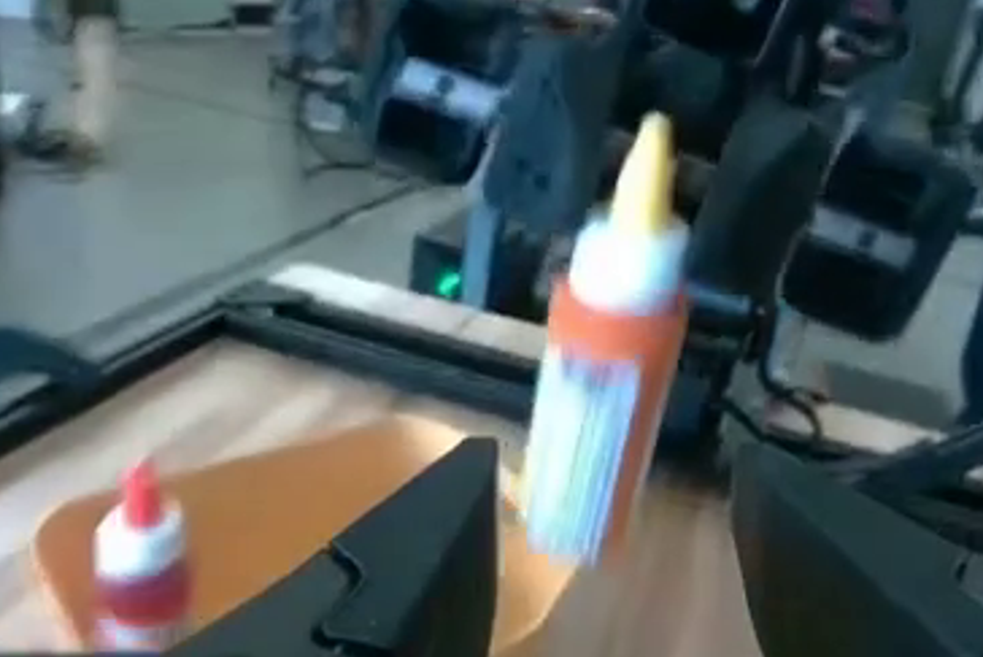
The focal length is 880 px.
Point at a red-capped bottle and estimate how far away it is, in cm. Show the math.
Pixel: (144, 531)
Opposite edges: (94, 559), (183, 555)
Size in the image = sqrt((183 - 94)^2 + (559 - 555)^2) = 89 px
Actual size ≈ 3.1 cm
Distance = focal length * actual size / size in the image = 880 * 3.1 / 89 = 30.7 cm
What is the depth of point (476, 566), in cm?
8.4
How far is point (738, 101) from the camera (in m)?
0.28
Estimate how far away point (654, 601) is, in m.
0.50
